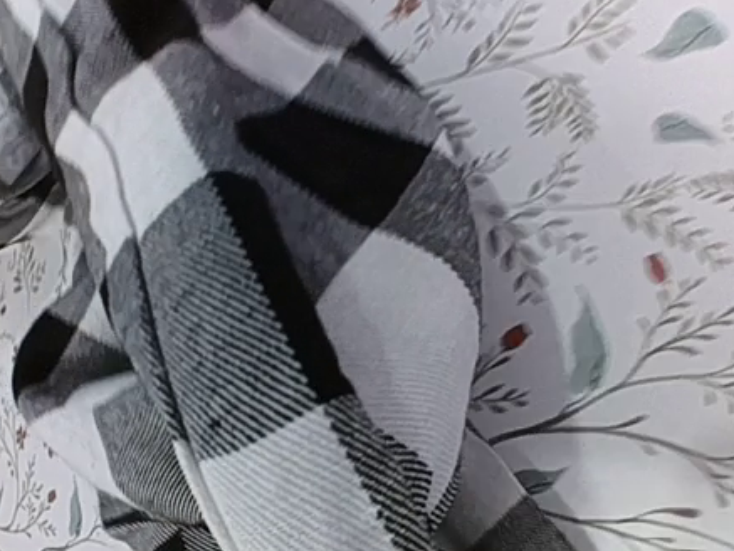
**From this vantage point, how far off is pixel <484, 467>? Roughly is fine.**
About 0.16 metres.

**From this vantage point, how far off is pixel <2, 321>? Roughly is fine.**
About 0.32 metres.

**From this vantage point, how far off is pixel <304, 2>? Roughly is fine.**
About 0.24 metres.

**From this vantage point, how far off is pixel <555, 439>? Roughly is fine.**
About 0.16 metres.

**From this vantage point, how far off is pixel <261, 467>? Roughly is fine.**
About 0.08 metres.

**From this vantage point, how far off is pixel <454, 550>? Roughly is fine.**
About 0.15 metres.

